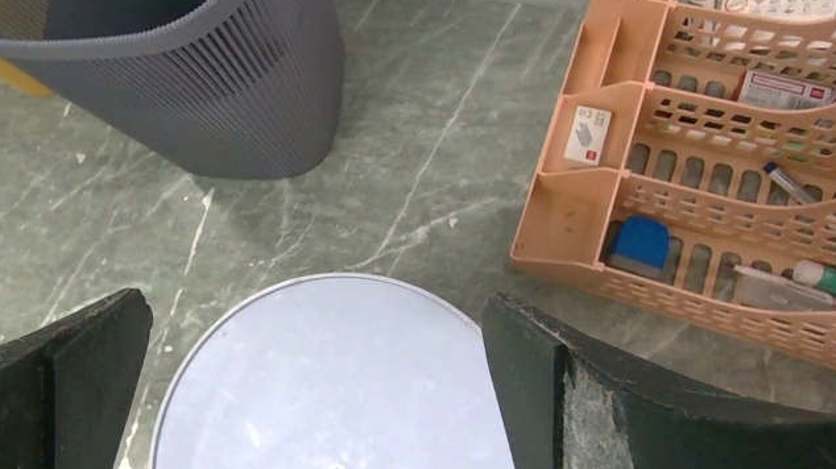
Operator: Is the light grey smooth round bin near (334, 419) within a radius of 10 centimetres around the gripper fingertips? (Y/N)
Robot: N.
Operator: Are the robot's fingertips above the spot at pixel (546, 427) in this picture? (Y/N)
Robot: Y.
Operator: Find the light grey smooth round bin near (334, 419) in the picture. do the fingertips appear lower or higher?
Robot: Higher.
